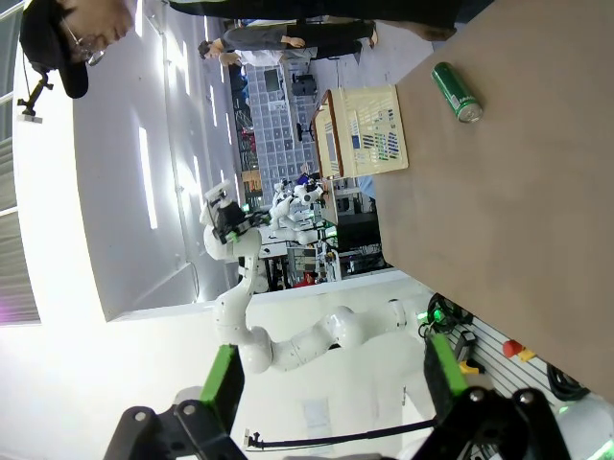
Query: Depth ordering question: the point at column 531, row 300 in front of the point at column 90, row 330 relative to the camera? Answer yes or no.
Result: yes
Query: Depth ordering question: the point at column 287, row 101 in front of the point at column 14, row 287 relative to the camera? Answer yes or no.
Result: no
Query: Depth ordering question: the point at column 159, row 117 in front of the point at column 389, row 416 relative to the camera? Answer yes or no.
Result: no
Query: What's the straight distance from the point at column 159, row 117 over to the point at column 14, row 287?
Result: 2.59 m
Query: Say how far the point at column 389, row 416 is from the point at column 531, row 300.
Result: 2.14 m
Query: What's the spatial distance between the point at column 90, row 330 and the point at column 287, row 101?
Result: 5.22 m
